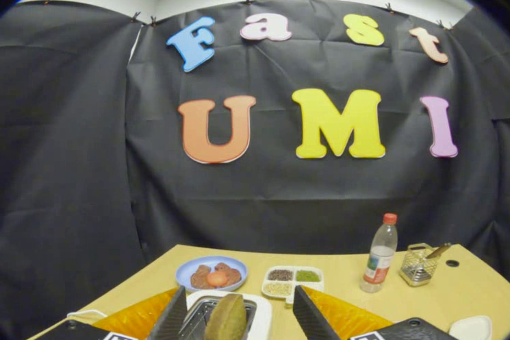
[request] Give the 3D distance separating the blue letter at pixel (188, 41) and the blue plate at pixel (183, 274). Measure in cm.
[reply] 110.8 centimeters
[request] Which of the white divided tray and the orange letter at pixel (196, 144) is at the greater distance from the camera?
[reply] the orange letter
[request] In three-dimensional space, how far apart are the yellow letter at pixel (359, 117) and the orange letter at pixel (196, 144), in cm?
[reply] 66.1 centimeters
